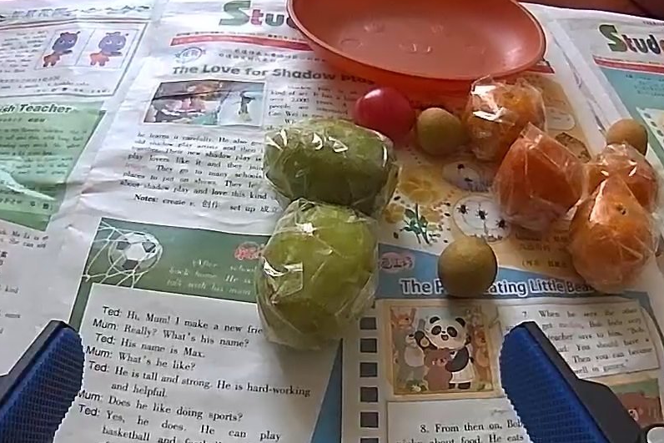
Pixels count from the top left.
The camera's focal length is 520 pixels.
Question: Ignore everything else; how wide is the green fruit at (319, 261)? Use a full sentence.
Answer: Side to side, the width of the green fruit at (319, 261) is about 3.7 centimetres.

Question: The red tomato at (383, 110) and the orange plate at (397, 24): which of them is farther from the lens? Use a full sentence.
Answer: In terms of distance to the camera, between the red tomato at (383, 110) and the orange plate at (397, 24) the larger belongs to the orange plate.

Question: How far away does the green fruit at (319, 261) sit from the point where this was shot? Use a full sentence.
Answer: The camera sees the green fruit at (319, 261) at a depth of 15.9 centimetres.

